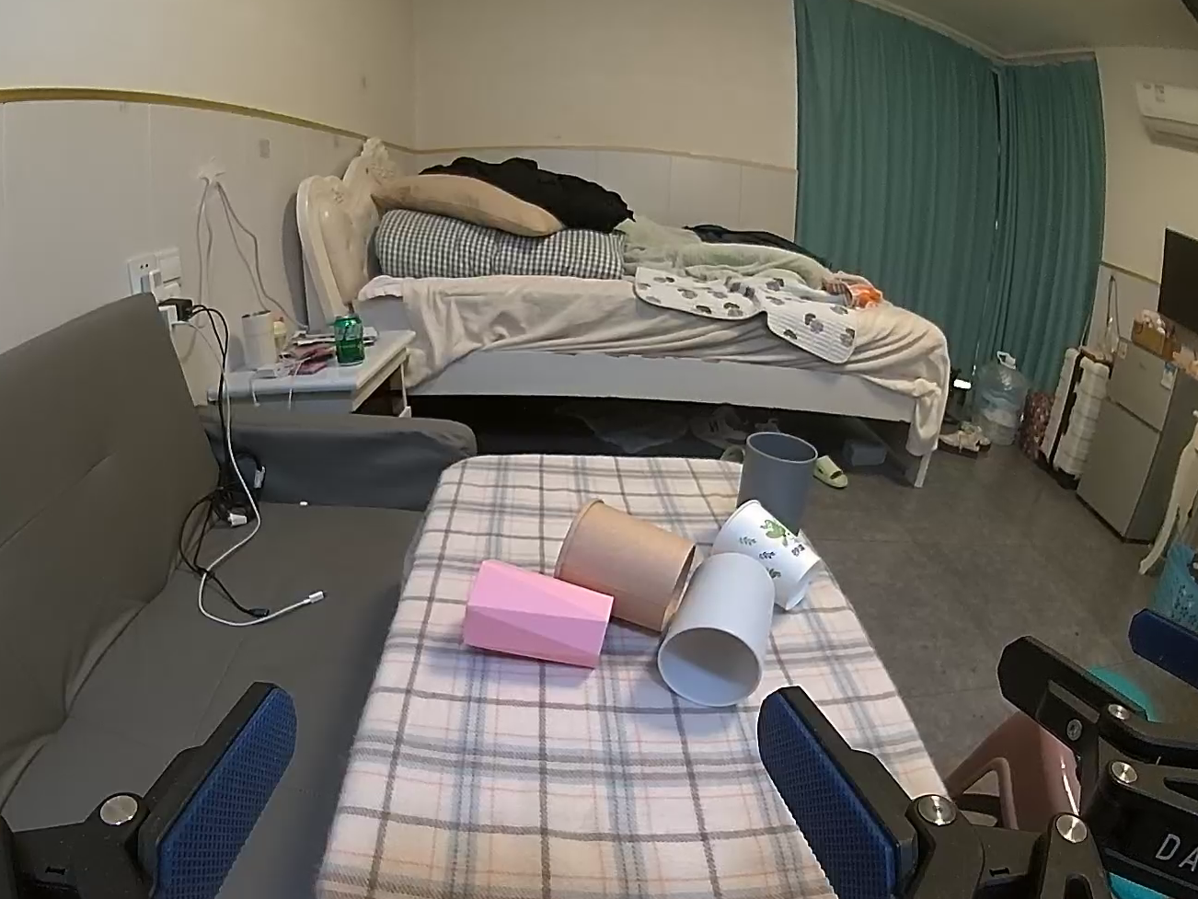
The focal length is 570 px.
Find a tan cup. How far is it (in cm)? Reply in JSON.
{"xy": [615, 552], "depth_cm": 40.8}
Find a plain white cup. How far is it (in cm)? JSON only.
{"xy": [711, 648], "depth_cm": 38.9}
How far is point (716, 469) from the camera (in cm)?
67.8
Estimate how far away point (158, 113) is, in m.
0.751
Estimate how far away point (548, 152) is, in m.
2.520
